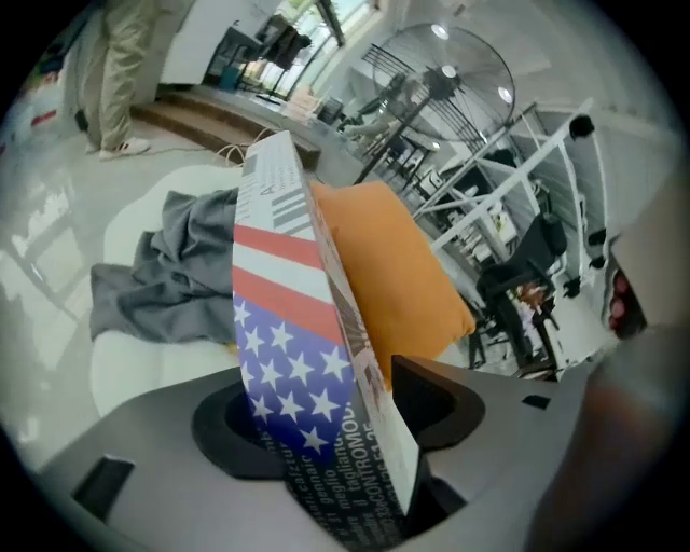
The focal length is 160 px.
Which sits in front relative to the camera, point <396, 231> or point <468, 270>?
point <396, 231>

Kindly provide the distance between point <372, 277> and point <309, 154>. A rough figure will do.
1239 millimetres

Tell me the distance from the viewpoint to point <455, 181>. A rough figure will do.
1140 millimetres

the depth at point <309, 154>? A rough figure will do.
1021 millimetres

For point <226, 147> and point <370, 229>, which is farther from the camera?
point <226, 147>

